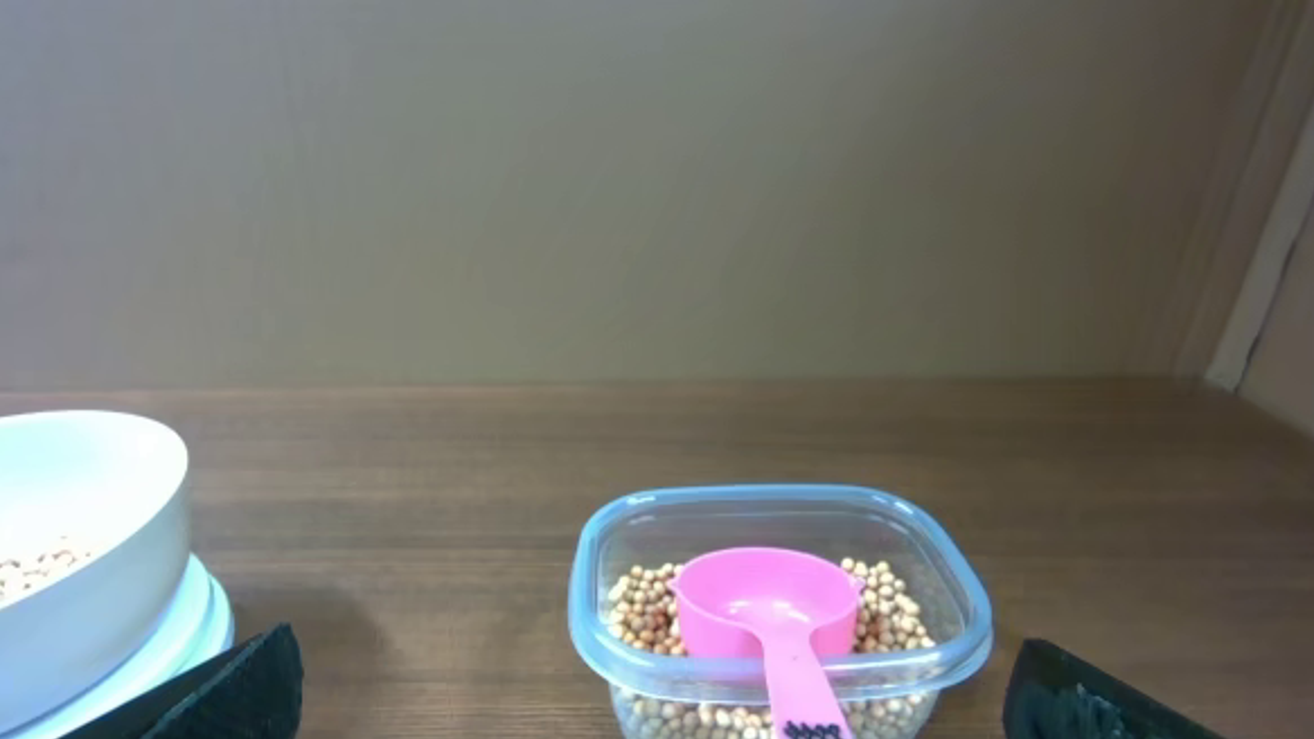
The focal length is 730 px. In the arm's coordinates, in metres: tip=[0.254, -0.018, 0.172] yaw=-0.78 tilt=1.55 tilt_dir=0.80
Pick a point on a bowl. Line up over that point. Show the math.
Bowl: at (59, 476)
Spot straight below the gripper: below the picture
Gap right in the picture ≈ -0.286 m
Gap up in the picture ≈ 0.222 m
Picture right, in the arm's axes = (cos(yaw), sin(yaw)) = (cos(-0.78), sin(-0.78)) = (0.711, -0.703)
Picture up, in the arm's axes = (-sin(yaw), cos(yaw)) = (0.703, 0.711)
Move = gap right * picture right + gap up * picture up = -0.286 * (0.711, -0.703) + 0.222 * (0.703, 0.711) = (-0.047, 0.359) m
Target = tip + move = (0.254, -0.018) + (-0.047, 0.359) = (0.207, 0.341) m
Length of the move = sqrt((-0.047)^2 + 0.359^2) = 0.362 m
Lined up already (within 0.02 m)? 0.362 >= 0.02, so no
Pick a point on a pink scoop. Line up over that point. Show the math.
Pink scoop: at (765, 598)
Spot straight below the gripper: below the picture
Gap right in the picture ≈ 0.048 m
Gap up in the picture ≈ 0.186 m
Picture right, in the arm's axes = (cos(yaw), sin(yaw)) = (cos(-0.78), sin(-0.78)) = (0.711, -0.703)
Picture up, in the arm's axes = (-sin(yaw), cos(yaw)) = (0.703, 0.711)
Move = gap right * picture right + gap up * picture up = 0.048 * (0.711, -0.703) + 0.186 * (0.703, 0.711) = (0.165, 0.099) m
Target = tip + move = (0.254, -0.018) + (0.165, 0.099) = (0.419, 0.081) m
Length of the move = sqrt(0.165^2 + 0.099^2) = 0.192 m
Lined up already (within 0.02 m)? 0.192 >= 0.02, so no
